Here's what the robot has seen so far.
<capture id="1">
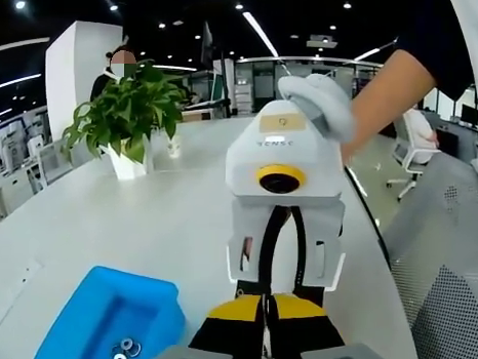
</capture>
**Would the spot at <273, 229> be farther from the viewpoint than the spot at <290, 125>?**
Yes

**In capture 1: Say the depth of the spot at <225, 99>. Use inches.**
74.4

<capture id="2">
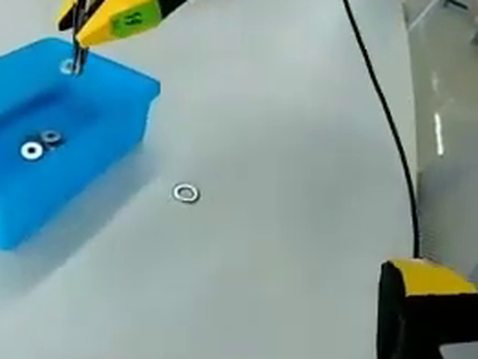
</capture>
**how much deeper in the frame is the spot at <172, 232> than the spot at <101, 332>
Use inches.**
2.5

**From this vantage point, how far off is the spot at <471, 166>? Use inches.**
12.8

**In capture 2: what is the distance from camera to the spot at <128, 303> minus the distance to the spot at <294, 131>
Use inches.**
-6.9

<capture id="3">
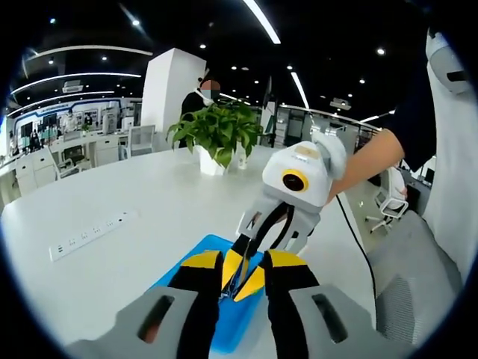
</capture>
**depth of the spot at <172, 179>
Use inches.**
23.5

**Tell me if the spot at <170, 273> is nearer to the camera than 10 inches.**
Yes

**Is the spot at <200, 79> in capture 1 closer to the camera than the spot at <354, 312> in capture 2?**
No

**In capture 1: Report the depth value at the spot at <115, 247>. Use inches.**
12.3

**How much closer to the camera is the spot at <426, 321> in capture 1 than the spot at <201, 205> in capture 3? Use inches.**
12.3

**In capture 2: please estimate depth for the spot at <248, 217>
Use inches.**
10.8

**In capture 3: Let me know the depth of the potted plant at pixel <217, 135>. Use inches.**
22.2

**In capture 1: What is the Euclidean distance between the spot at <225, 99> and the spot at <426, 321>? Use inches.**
78.8

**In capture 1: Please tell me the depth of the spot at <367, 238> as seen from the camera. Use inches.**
10.7

